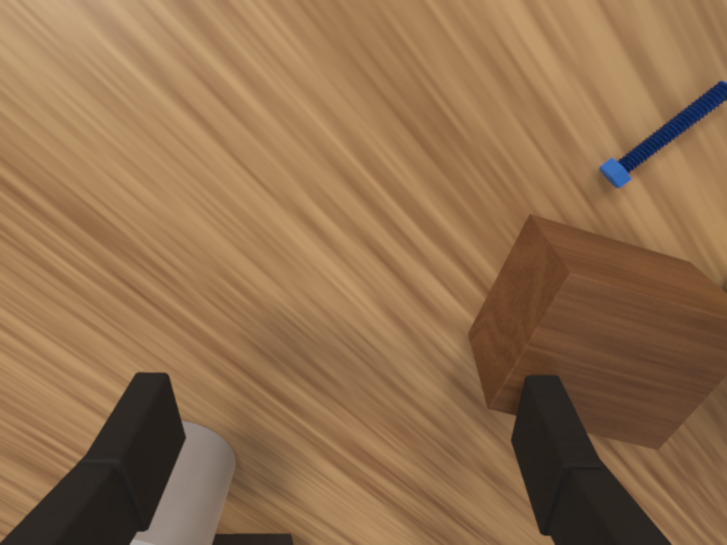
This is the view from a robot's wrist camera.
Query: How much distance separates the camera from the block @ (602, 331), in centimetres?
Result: About 11.8 centimetres.
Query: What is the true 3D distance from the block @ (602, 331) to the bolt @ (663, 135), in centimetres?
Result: About 5.3 centimetres.
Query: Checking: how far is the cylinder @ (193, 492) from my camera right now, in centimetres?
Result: About 16.7 centimetres.
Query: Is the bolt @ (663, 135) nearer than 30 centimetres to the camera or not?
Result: Yep.
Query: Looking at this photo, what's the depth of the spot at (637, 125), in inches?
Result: About 5.0 inches.
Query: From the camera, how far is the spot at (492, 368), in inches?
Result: About 5.4 inches.
